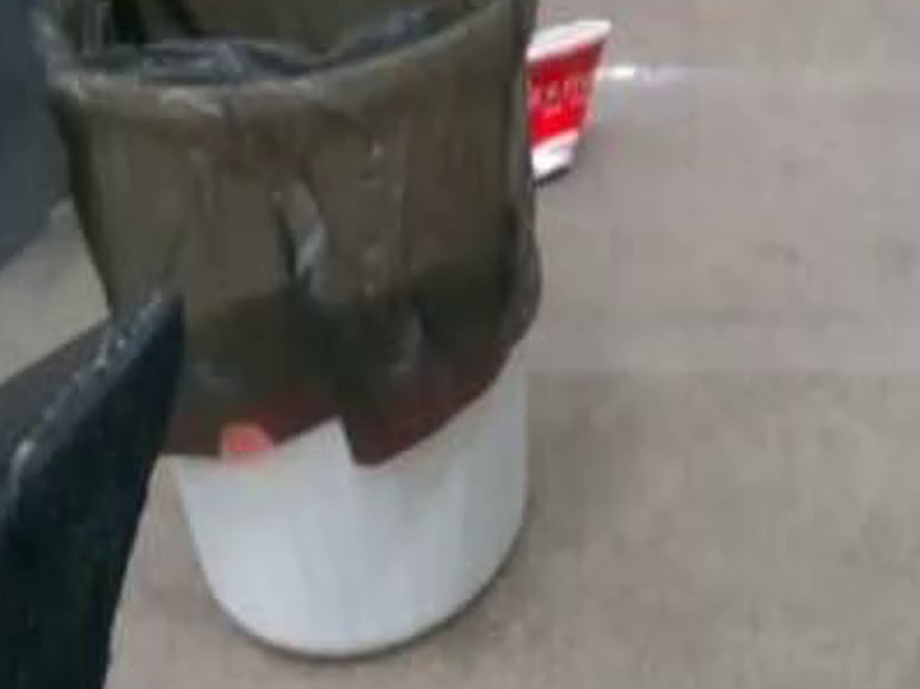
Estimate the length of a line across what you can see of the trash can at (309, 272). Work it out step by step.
Physical size ≈ 20.4 cm
Edge pixels: (100, 274), (536, 271)
Size in pixels = √((536 − 100)² + (274 − 271)²) = 436 px
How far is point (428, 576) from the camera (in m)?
0.563
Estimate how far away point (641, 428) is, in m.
0.696
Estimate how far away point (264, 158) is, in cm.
45.2
